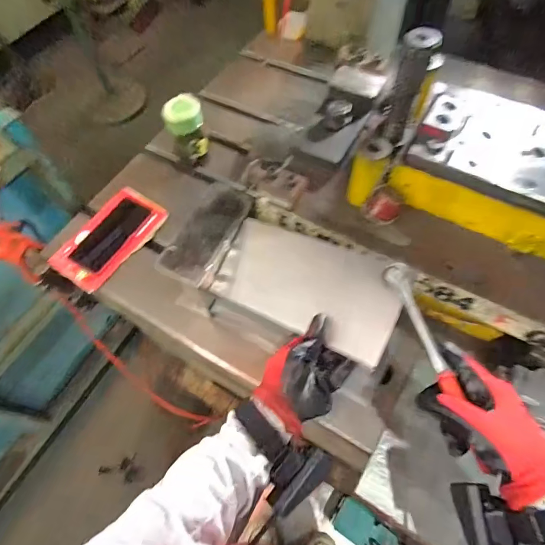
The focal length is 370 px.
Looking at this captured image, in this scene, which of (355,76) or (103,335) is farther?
(103,335)

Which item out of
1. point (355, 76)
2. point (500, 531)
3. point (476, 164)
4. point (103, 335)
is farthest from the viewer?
point (103, 335)

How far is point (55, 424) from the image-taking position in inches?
56.57

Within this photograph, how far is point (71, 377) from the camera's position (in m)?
1.413

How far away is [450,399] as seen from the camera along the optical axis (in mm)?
350

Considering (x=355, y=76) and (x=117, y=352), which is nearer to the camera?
(x=355, y=76)

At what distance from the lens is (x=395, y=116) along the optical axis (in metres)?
0.535

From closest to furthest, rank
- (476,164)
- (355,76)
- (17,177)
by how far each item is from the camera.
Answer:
(476,164) → (355,76) → (17,177)

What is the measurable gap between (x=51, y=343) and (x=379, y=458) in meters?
1.118

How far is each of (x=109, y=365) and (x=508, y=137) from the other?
1.560m

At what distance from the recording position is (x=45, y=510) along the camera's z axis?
4.742 feet

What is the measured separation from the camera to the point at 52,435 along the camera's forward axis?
145.6cm

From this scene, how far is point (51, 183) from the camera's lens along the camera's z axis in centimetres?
99.0

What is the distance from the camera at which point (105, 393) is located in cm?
157.3

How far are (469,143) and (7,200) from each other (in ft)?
3.183

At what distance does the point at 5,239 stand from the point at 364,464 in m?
0.687

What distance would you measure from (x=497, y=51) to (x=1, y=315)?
2443mm

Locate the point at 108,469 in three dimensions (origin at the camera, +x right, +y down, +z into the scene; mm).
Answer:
(-688, 825, 1567)

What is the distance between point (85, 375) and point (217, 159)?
114.2 cm

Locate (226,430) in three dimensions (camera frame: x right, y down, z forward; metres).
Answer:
(-0.047, 0.160, 0.377)

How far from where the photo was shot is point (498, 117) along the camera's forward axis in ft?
1.671

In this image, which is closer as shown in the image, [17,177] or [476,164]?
[476,164]

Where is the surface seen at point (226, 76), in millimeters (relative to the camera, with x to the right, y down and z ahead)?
(-115, -484, 922)
